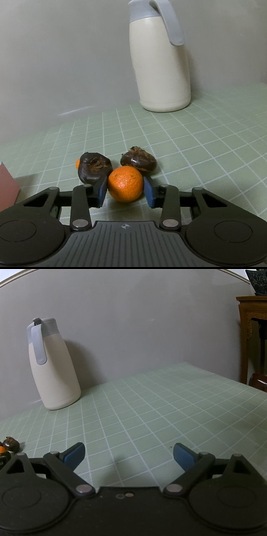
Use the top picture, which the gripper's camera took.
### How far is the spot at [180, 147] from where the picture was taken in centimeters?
22.1 cm, roughly.

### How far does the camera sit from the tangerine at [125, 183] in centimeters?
About 13.9 cm.

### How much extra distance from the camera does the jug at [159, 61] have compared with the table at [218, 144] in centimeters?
My estimate is 6.5 cm.

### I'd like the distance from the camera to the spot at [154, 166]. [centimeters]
The depth is 17.4 cm.

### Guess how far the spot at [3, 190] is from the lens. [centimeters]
Depth: 14.7 cm.

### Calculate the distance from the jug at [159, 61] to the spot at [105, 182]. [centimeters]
Approximately 24.6 cm.

